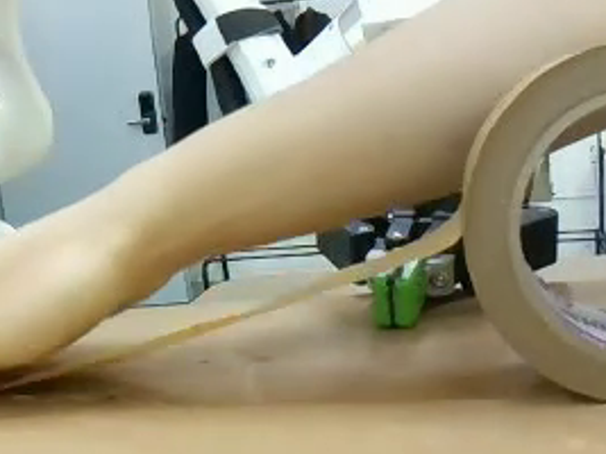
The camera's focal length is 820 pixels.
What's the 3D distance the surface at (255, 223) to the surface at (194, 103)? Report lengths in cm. 368.9
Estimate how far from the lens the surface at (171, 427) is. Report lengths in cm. 25.3
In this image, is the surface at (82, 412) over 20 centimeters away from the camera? Yes.
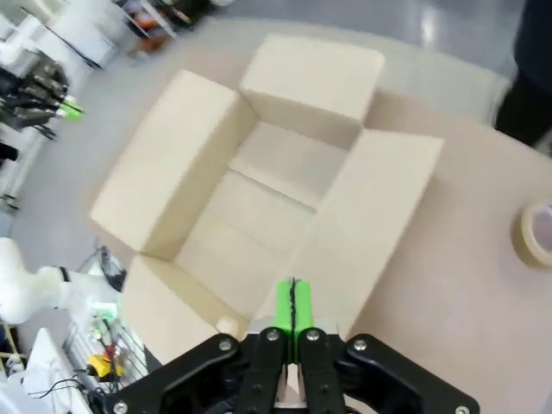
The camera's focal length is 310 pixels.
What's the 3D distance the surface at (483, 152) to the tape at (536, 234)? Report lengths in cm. 16.6
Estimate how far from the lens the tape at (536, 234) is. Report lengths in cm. 34.5
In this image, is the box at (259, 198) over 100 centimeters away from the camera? No.
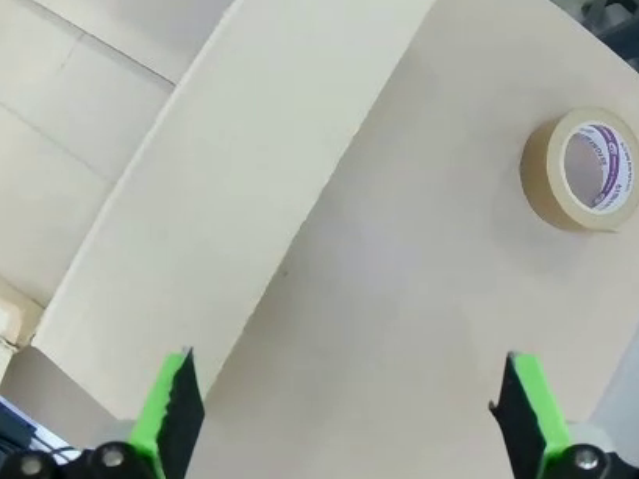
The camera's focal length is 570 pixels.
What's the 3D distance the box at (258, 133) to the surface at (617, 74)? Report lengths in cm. 40.0
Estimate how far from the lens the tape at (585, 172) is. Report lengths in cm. 49.7
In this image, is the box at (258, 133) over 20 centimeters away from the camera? Yes.
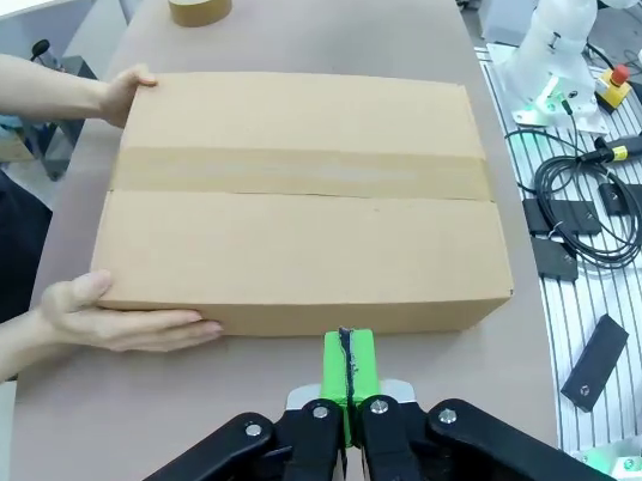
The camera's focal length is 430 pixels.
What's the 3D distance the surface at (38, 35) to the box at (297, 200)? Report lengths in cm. 272.8
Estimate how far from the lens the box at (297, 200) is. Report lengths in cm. 37.9
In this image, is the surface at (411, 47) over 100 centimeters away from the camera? No.
